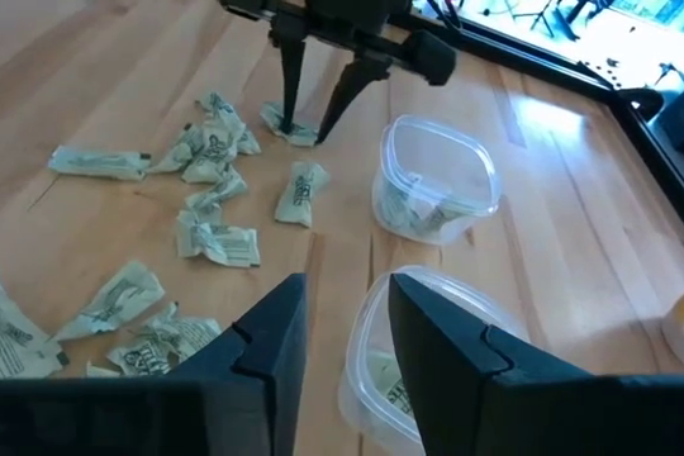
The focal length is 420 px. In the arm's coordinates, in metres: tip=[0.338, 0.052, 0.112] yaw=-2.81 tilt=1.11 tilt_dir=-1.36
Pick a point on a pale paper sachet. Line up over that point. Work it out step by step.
Pale paper sachet: at (308, 175)
Going straight down, the gripper lands at: (280, 433)
Offset right in the picture ≈ 0.007 m
Offset up in the picture ≈ 0.176 m
Picture right, in the arm's axes = (cos(yaw), sin(yaw)) = (cos(-2.81), sin(-2.81)) = (-0.946, -0.326)
Picture up, in the arm's axes = (-sin(yaw), cos(yaw)) = (0.326, -0.946)
Move = offset right × picture right + offset up × picture up = 0.007 × (-0.946, -0.326) + 0.176 × (0.326, -0.946) = (0.051, -0.169) m
Target = tip + move = (0.338, 0.052) + (0.051, -0.169) = (0.389, -0.117) m
Length of the move = √(0.051² + (-0.169)²) = 0.177 m
Already lined up (within 0.02 m)? 0.177 ≥ 0.02, so no
